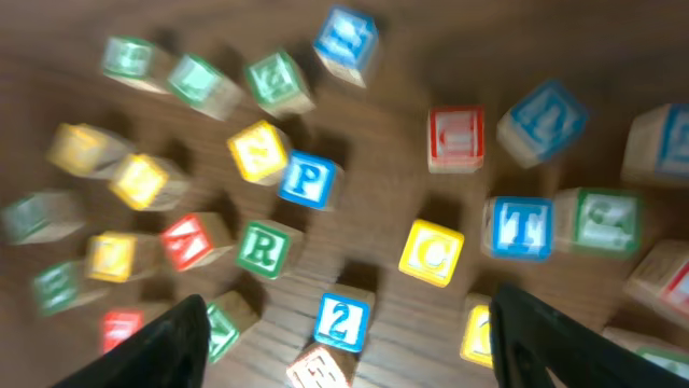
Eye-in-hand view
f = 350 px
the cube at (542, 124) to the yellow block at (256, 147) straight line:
169 millimeters
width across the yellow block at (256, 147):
32 millimeters
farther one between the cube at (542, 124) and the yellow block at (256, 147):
the yellow block
